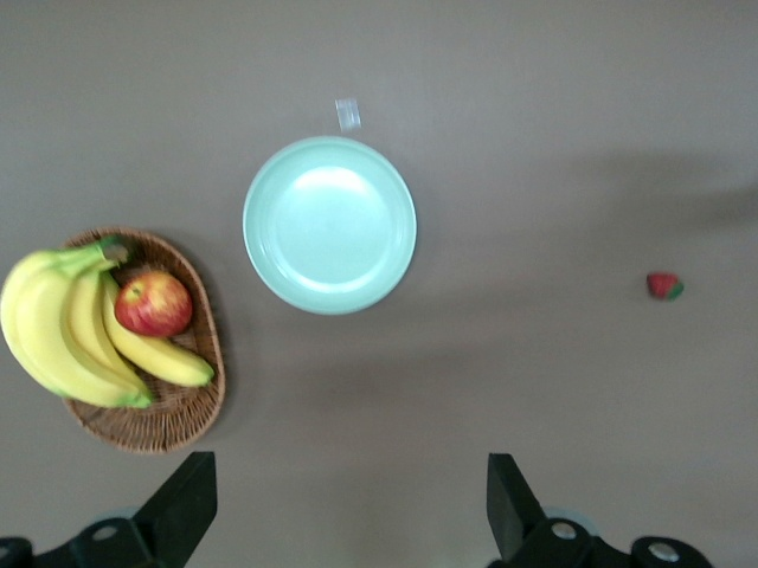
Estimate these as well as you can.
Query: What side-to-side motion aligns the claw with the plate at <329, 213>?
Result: 5.2 centimeters left
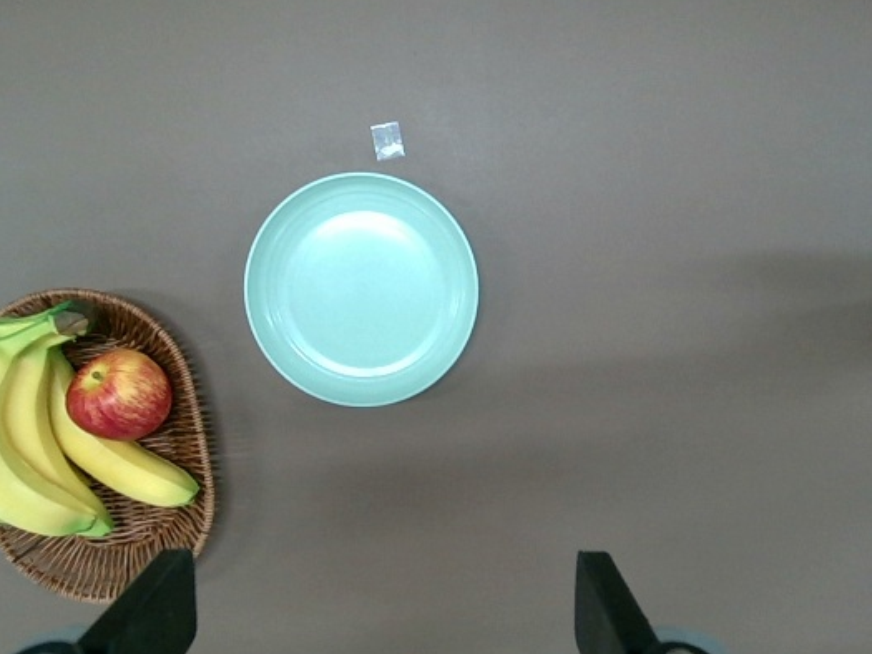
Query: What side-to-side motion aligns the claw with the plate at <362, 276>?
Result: 4.7 centimeters left
